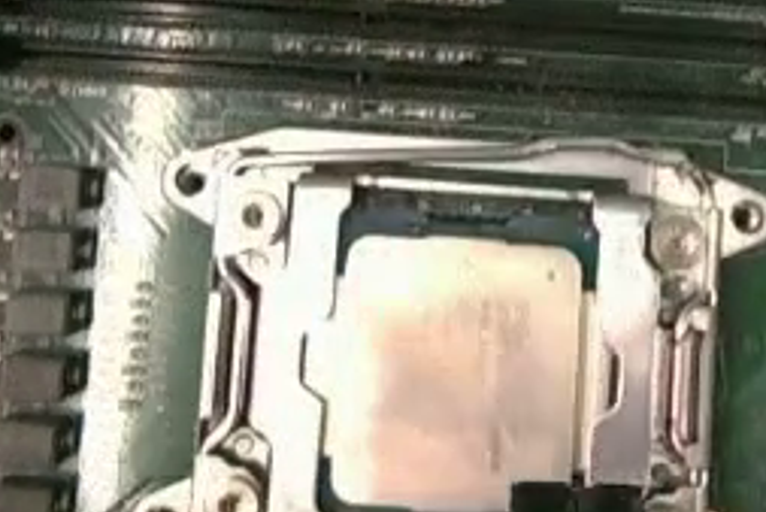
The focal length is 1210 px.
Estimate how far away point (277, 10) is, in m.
0.204
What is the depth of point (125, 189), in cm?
20.2
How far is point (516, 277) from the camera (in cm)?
19.4
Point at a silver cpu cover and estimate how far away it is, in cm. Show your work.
Position in the image: (455, 319)
Endpoints: (204, 359), (713, 380)
Span in the image = √((713 − 204)² + (380 − 359)²) = 509 px
Physical span ≈ 8.3 cm
Depth = focal length × physical span / span in the image = 1210 × 8.3 / 509 = 19.7 cm
